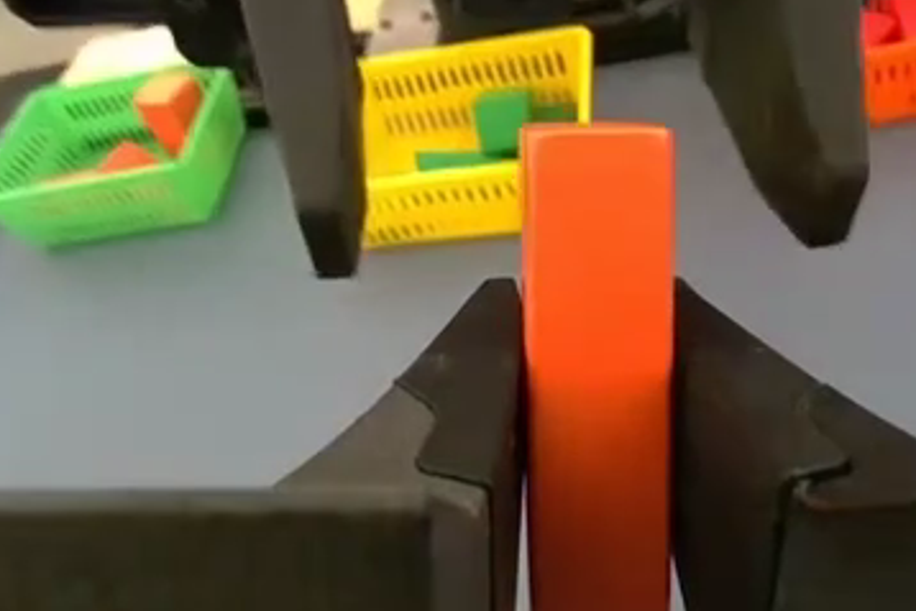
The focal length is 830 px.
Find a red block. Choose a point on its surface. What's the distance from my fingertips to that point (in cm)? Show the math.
Where the fingertips would meet: at (585, 332), depth ≈ 11.0 cm
Red block: at (170, 98), depth ≈ 50.6 cm
Forward = object depth − fingertip depth = 50.6 − 11.0 = 39.6 cm
Right of the fingertips ≈ -21.7 cm
Down from the fingertips ≈ -7.4 cm
Straight-line distance = √(forward² + right² + down²) = √(39.6² + (-21.7)² + (-7.4)²) = 45.8 cm
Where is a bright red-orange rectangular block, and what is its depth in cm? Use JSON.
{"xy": [594, 164], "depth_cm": 8.4}
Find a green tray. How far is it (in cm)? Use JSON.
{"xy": [72, 123], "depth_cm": 57.3}
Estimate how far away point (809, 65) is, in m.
0.102
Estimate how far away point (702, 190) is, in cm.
42.6
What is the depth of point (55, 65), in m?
2.824
